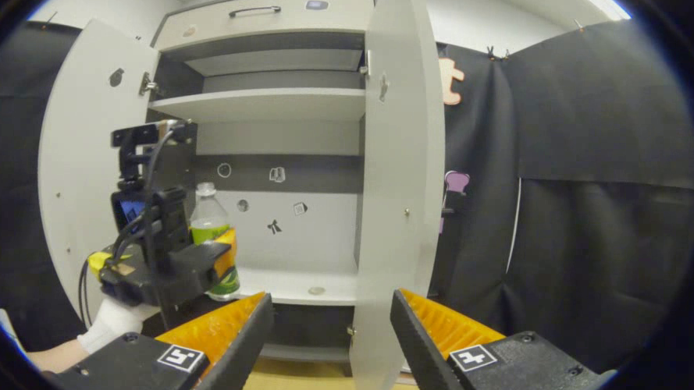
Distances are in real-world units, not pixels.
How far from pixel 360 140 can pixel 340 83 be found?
205 mm

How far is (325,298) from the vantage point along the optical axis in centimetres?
48.2

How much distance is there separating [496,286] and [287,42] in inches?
56.41

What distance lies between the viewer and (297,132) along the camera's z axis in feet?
2.125

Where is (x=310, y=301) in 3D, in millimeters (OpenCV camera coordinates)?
(-72, 250, 471)

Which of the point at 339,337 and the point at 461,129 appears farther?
the point at 461,129

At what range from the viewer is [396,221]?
0.260 meters

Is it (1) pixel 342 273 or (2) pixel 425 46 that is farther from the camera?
(1) pixel 342 273

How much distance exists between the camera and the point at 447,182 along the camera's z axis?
1.021m

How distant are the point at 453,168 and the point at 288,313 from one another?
2.952 ft

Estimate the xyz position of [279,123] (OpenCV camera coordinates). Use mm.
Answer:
(-181, -223, 642)

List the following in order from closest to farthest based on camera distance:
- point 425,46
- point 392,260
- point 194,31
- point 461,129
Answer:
point 425,46 → point 392,260 → point 194,31 → point 461,129

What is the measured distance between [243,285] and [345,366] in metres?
0.435

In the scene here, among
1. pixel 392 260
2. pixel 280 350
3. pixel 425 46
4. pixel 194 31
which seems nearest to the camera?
pixel 425 46

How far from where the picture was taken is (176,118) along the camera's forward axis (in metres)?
0.503

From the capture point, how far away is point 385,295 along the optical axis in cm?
28.4

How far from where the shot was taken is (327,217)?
68.1 centimetres

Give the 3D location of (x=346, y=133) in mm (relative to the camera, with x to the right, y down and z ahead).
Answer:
(0, -186, 654)

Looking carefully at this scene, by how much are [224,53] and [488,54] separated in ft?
4.037

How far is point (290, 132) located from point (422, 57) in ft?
1.725

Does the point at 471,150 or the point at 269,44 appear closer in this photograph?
the point at 269,44

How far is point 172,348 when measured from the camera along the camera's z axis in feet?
0.192

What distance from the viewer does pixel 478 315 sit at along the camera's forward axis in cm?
107.7
